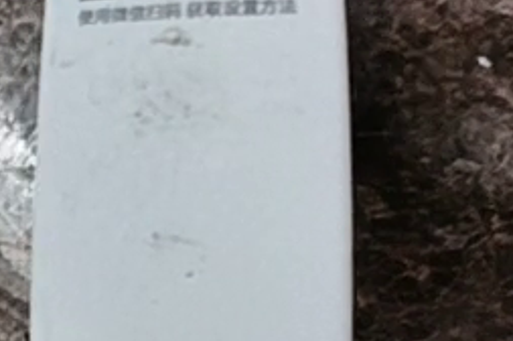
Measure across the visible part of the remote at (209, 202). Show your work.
Actual span ≈ 3.4 cm
Edges: (35, 202), (351, 202)
Span in the image = 351 - 35 = 316 px
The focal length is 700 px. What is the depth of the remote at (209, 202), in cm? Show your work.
Distance from the camera = focal length × actual span / span in the image = 700 × 3.4 / 316 = 7.5 cm
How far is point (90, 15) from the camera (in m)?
0.077
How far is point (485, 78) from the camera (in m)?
0.099
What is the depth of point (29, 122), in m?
0.115
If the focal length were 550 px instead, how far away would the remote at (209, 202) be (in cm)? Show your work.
Distance from the camera = focal length × actual span / span in the image = 550 × 3.4 / 316 = 5.9 cm
